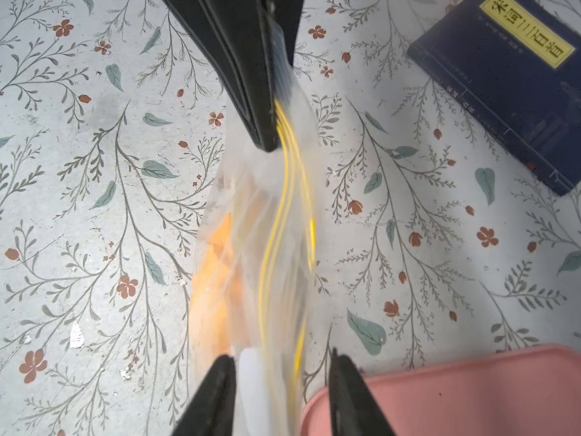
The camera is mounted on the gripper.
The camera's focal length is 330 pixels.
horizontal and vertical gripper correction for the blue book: 23.8 centimeters to the right, 2.0 centimeters up
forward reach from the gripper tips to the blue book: 23.6 centimeters
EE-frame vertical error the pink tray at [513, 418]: 14.3 centimeters down
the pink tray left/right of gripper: right
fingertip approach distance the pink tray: 7.4 centimeters
